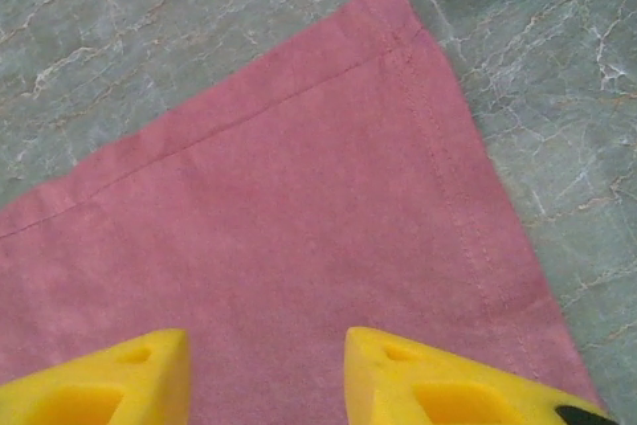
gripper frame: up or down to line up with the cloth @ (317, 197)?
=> down
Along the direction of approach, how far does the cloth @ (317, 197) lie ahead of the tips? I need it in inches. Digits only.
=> 4.7
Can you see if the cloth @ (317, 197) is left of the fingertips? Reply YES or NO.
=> NO
